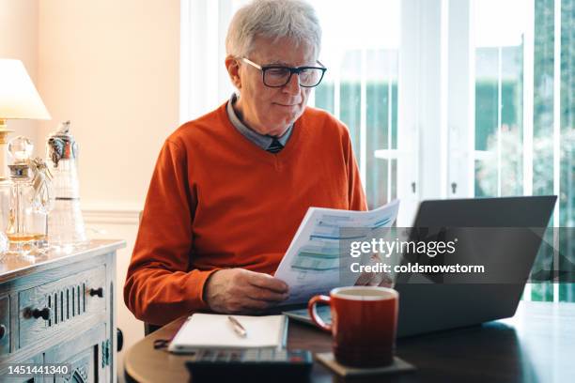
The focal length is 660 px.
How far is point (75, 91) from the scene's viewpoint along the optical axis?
9.57ft

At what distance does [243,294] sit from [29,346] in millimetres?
803

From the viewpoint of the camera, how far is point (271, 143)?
160cm

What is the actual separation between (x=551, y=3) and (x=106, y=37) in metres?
1.91

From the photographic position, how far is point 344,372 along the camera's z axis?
78 centimetres

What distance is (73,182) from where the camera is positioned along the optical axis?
2.07 metres

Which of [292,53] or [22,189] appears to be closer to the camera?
[292,53]

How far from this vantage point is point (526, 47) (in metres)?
2.78

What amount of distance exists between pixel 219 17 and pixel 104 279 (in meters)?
1.45

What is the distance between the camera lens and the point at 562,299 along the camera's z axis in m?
2.83

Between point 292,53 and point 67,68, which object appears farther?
point 67,68

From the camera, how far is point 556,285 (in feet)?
9.38

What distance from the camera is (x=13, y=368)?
1597 millimetres

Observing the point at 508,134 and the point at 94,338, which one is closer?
the point at 94,338

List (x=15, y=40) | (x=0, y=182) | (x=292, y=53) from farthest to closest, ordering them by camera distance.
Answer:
(x=15, y=40) > (x=0, y=182) > (x=292, y=53)

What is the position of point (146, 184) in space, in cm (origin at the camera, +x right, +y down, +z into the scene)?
(-61, -3, 284)

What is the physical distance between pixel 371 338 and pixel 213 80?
2387 millimetres

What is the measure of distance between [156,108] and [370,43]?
98cm

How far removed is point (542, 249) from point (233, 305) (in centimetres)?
209

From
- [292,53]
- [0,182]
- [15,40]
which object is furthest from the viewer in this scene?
[15,40]

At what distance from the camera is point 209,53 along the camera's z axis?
9.79ft

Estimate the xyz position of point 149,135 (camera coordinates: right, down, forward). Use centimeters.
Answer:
(-59, -24, 283)

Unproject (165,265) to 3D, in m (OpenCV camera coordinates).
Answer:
(-0.27, 0.16, 1.44)
